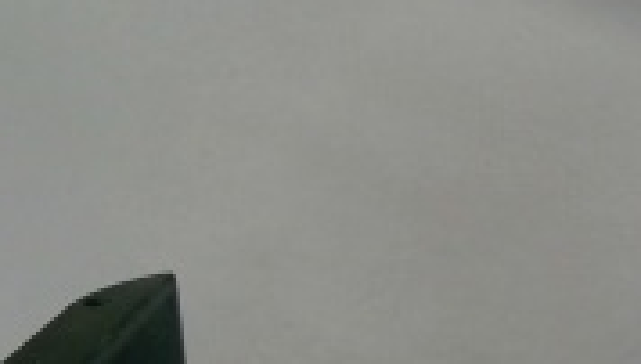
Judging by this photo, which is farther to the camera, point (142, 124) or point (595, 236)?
point (142, 124)

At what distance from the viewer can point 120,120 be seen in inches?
7.56

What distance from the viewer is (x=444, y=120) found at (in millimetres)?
179

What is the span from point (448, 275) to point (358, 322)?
2.1cm

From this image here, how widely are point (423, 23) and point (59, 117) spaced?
0.089 m

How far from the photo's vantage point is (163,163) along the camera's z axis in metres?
0.183

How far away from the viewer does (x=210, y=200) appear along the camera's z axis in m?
0.176

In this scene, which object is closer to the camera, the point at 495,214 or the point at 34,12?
the point at 495,214

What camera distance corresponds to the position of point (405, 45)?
194 millimetres

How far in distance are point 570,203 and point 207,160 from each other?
0.081m

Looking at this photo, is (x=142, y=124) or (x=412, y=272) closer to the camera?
(x=412, y=272)

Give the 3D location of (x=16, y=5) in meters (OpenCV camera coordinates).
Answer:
(-0.076, -0.044, 0.219)

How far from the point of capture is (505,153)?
0.564 feet

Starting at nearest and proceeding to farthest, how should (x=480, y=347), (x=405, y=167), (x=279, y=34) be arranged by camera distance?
(x=480, y=347), (x=405, y=167), (x=279, y=34)

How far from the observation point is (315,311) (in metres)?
0.156

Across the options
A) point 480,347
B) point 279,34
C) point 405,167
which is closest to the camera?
point 480,347

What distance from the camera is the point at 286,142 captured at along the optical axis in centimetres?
18.2

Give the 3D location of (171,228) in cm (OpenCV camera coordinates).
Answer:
(-3.1, 1.0, 17.3)

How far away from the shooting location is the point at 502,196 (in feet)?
0.543

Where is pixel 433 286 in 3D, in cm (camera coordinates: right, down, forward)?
(2.3, 2.1, 15.6)

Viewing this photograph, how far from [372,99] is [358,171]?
0.021 meters

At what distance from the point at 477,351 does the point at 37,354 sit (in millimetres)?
89

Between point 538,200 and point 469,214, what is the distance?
1.5 centimetres
